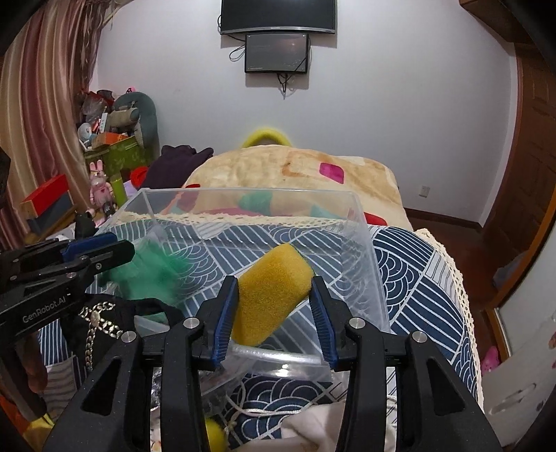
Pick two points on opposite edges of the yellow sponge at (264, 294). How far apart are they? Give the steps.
True span ≈ 3.2 cm
Edges: (243, 273), (286, 316)
Span in pixels = √((286 - 243)² + (316 - 273)²) = 61 px
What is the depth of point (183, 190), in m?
0.226
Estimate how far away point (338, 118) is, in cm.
123.2
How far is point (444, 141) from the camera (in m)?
1.116
